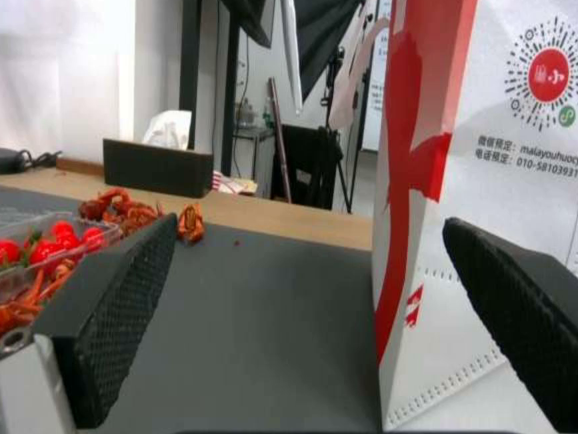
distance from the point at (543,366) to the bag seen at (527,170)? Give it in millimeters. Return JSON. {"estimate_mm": 142}
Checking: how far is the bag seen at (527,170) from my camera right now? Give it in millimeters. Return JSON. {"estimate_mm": 189}
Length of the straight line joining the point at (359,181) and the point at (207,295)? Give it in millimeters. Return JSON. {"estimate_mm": 2719}
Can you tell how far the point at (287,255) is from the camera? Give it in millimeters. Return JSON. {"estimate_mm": 513}
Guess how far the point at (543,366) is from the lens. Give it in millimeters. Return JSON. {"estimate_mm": 80}
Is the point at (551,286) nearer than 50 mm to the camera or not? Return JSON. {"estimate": false}
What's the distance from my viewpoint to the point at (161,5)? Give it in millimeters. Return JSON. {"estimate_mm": 878}
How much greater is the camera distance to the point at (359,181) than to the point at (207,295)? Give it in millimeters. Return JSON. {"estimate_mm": 2600}
